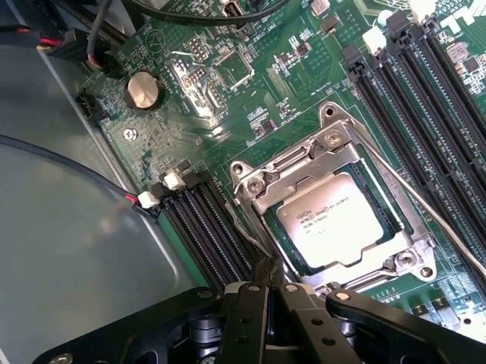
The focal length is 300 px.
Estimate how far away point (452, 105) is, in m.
0.13
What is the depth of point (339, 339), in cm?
7.5
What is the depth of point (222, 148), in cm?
16.7
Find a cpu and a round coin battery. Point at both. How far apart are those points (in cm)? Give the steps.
Cpu: pixel (334, 228), depth ~ 15.0 cm
Round coin battery: pixel (143, 90), depth ~ 16.8 cm
Offset across the image ~ 12.7 cm
Depth offset = 16.8 - 15.0 = 1.8 cm
Total distance = sqrt(offset across the image**2 + depth offset**2) = sqrt(12.7**2 + 1.8**2) = 12.8 cm
